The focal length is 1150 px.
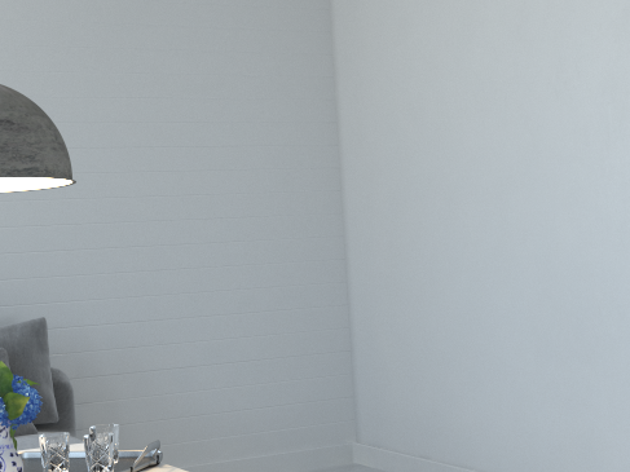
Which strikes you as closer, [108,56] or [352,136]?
[108,56]

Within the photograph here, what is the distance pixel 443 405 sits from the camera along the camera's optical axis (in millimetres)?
6485

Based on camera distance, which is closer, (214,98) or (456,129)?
(456,129)

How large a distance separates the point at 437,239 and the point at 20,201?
2.38 m

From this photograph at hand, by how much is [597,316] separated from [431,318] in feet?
4.58

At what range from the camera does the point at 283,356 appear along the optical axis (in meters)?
7.20

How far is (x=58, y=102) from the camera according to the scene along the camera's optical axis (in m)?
6.62

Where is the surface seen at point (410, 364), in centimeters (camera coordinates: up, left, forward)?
(-75, -56, 677)

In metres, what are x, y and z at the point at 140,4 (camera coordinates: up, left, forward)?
(1.39, 1.05, 6.87)

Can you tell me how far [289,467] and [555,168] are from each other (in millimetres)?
2741

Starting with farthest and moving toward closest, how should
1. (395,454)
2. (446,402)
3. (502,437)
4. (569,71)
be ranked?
(395,454)
(446,402)
(502,437)
(569,71)

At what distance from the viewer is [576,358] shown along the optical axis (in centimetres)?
545

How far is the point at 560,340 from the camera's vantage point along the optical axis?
5549 millimetres

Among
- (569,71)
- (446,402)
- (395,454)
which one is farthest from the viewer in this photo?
(395,454)

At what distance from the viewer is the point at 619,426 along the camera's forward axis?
5.22 meters

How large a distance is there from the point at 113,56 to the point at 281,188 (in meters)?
1.33

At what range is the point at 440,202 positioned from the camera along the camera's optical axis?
6412 mm

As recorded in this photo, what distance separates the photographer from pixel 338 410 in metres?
7.36

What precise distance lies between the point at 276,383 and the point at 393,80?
2.01 m

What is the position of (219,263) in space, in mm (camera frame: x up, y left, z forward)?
(-167, 588, 7028)

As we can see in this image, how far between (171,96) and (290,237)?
1161mm

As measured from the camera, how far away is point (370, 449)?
7.19 meters
